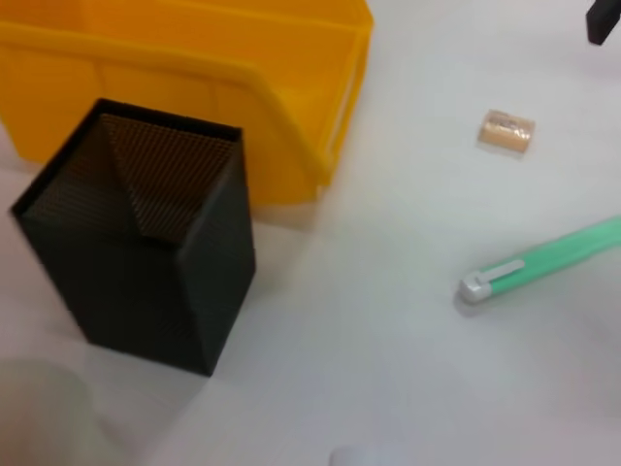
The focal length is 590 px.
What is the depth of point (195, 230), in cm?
23.4
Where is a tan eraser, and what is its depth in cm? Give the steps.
Location: (506, 131)
Opposite edges: (481, 124), (531, 138)
Span in pixels = √((531 - 481)² + (138 - 124)²) = 52 px
Physical span ≈ 3.4 cm
Depth = focal length × physical span / span in pixels = 590 × 3.4 / 52 = 38.6 cm
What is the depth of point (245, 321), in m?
0.329
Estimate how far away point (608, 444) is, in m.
0.288
